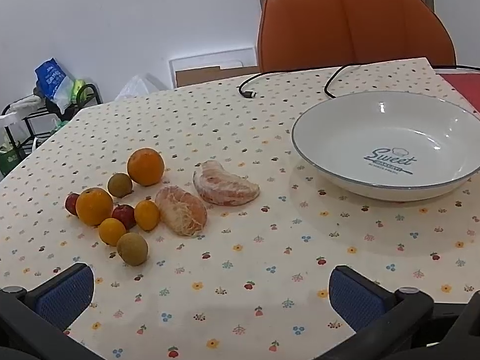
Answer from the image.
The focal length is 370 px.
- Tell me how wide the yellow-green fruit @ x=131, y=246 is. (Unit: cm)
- 2.8 centimeters.
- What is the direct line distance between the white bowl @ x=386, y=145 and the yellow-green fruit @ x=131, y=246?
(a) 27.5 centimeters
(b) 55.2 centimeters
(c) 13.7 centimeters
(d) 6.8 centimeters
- (a)
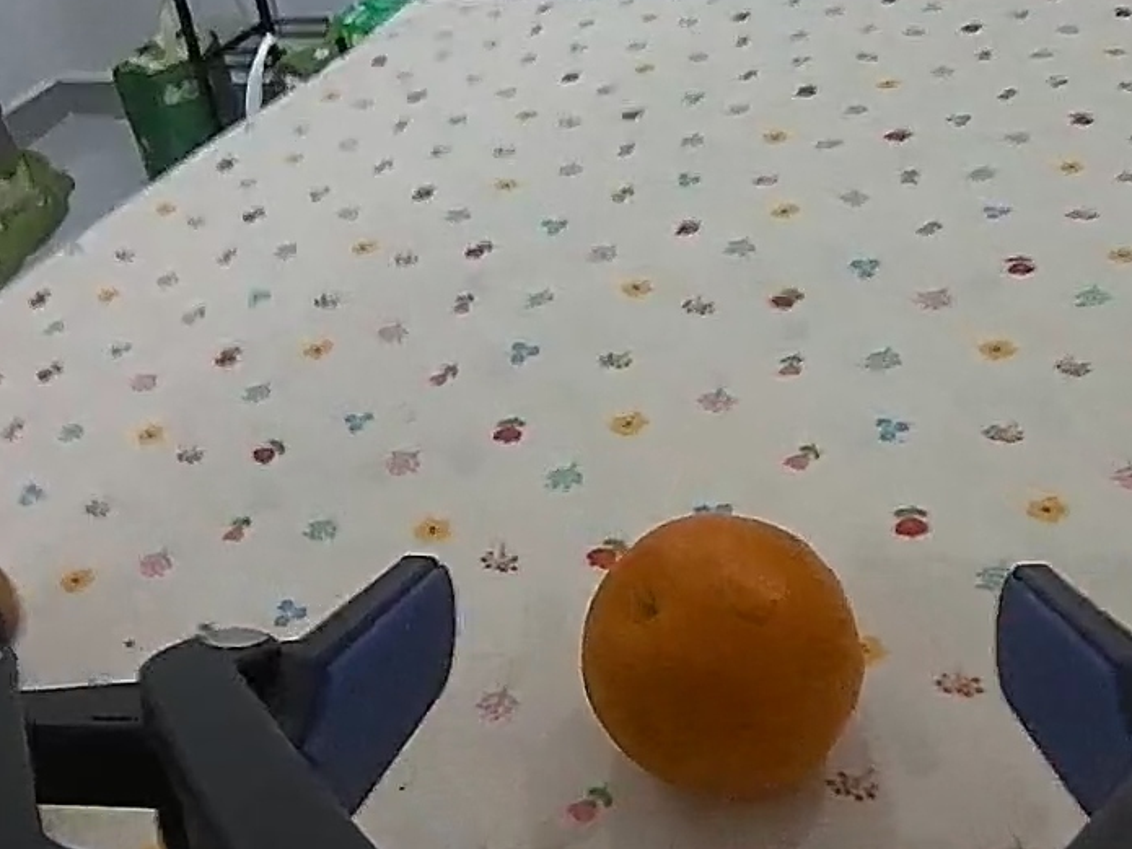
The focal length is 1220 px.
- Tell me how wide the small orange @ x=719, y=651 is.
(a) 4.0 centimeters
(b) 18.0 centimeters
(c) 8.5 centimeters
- (a)
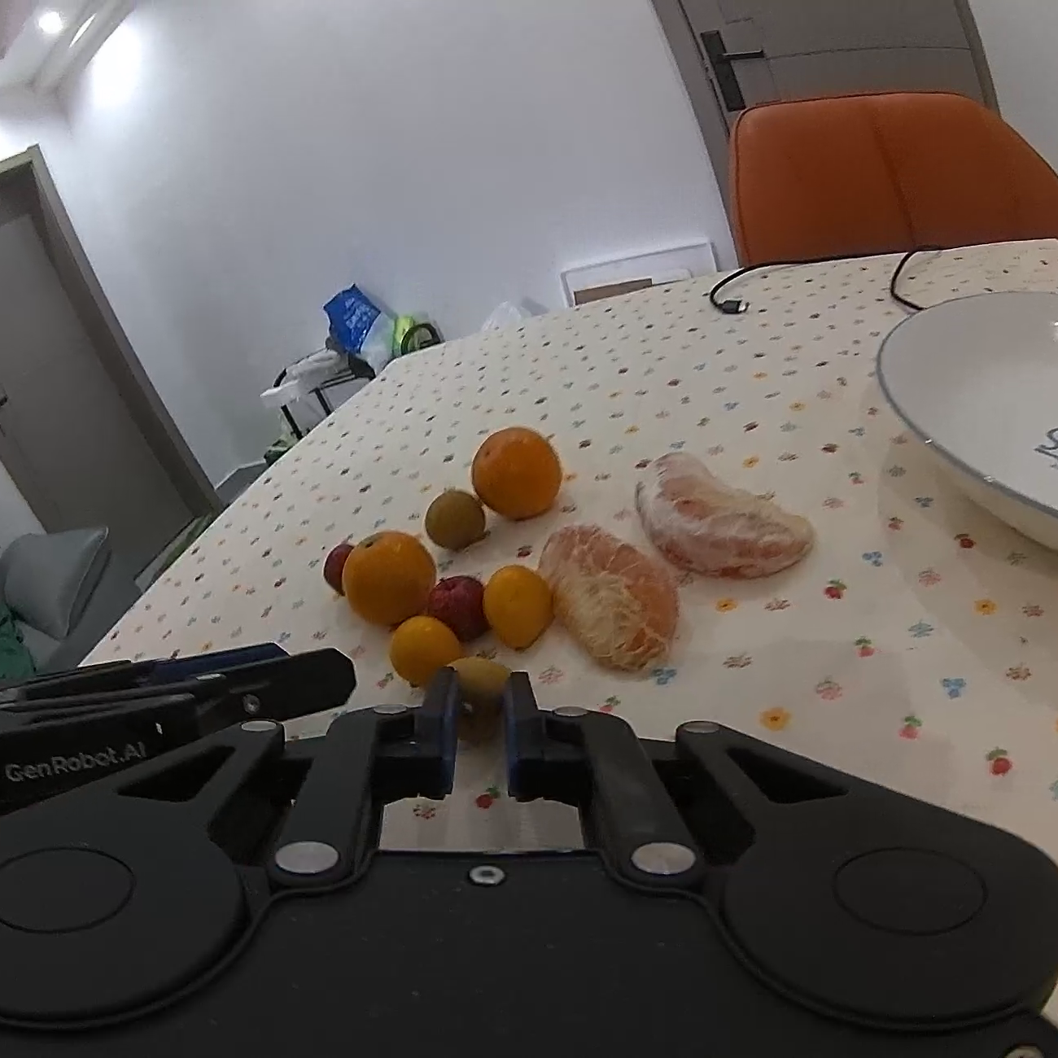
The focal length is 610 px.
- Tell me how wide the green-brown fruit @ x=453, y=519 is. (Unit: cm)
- 2.7 centimeters.
